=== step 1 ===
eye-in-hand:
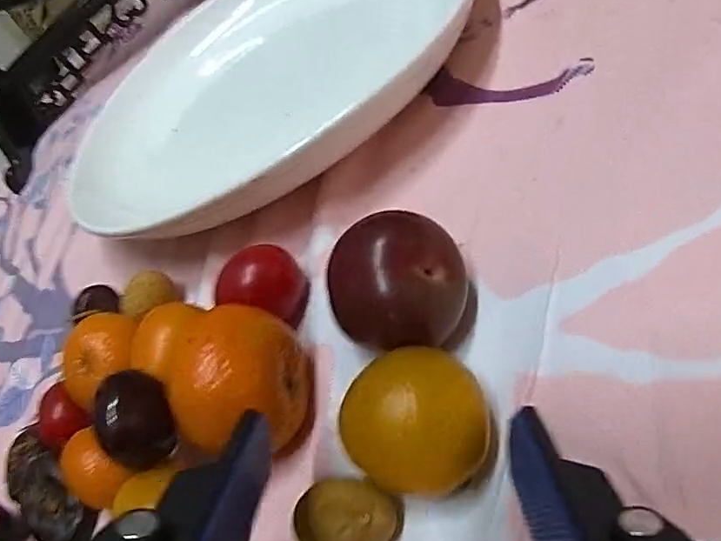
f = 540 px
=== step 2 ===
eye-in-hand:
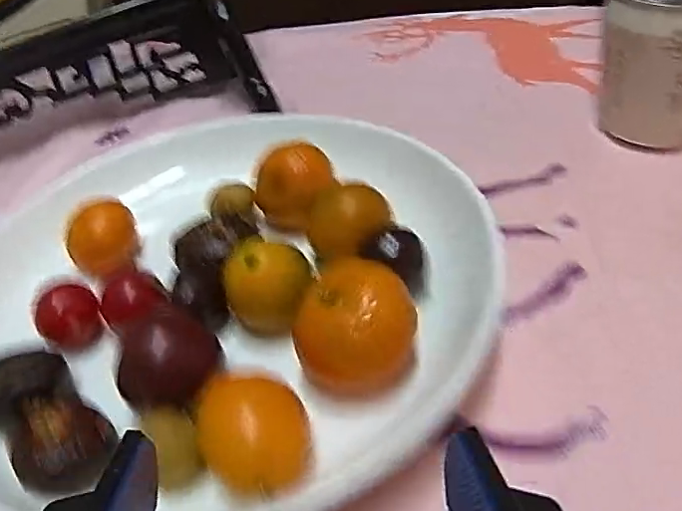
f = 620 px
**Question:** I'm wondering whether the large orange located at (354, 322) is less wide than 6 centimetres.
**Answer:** yes

